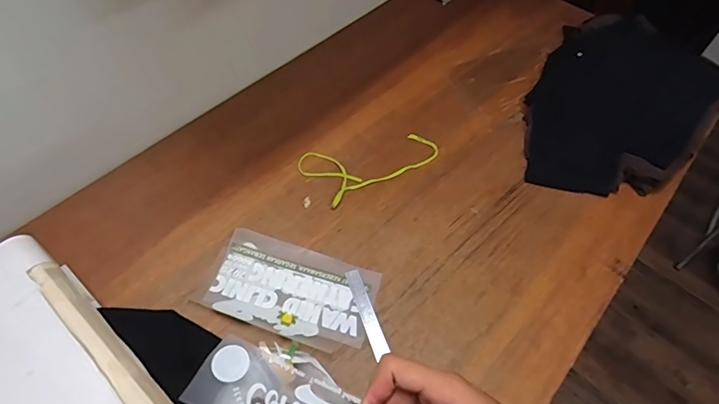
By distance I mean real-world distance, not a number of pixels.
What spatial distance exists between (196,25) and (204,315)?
646 mm

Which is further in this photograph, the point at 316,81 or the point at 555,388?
the point at 316,81

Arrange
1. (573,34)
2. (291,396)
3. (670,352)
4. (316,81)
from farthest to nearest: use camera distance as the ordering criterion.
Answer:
(670,352)
(573,34)
(316,81)
(291,396)

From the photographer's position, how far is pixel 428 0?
4.407 ft

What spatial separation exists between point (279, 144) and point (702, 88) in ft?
3.191

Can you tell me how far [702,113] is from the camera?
3.419 ft

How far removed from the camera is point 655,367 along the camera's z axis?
5.171 feet

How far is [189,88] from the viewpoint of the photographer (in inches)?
42.11

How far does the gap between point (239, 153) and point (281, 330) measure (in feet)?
1.366

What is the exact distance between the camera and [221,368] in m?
0.670

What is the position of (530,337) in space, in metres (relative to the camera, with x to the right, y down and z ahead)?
(0.294, 0.232, 0.782)

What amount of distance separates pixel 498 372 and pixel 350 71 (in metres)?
0.774

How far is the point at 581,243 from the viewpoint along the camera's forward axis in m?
0.899

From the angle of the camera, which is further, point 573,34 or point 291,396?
point 573,34

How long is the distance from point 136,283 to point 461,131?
75.0 cm

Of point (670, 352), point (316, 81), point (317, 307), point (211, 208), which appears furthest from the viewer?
point (670, 352)

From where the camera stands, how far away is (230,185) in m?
0.938

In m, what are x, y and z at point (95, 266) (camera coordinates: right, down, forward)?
(-0.466, 0.114, 0.802)

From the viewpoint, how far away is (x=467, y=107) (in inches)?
43.74

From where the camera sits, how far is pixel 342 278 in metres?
0.824

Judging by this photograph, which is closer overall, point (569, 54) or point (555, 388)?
point (555, 388)

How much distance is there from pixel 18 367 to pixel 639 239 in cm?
103.9

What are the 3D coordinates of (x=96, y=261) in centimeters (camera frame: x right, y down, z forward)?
(-46.7, 10.7, 80.9)
